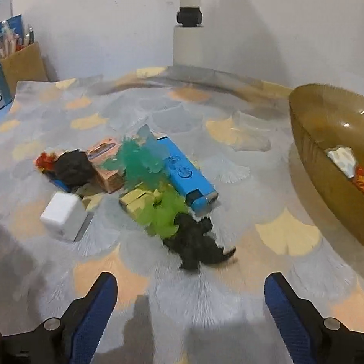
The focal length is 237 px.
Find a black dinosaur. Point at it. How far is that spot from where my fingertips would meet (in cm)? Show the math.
Where the fingertips would meet: at (189, 277), depth ≈ 12.9 cm
Black dinosaur: at (199, 245), depth ≈ 16.1 cm
Forward = object depth - fingertip depth = 16.1 - 12.9 = 3.2 cm
Right of the fingertips ≈ 0.7 cm
Down from the fingertips ≈ -1.4 cm
Straight-line distance = √(forward² + right² + down²) = √(3.2² + 0.7² + (-1.4)²) = 3.6 cm
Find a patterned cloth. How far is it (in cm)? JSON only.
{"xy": [285, 237], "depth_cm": 17.6}
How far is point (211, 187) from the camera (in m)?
0.19
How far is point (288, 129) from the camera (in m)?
0.28
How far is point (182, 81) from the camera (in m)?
0.30
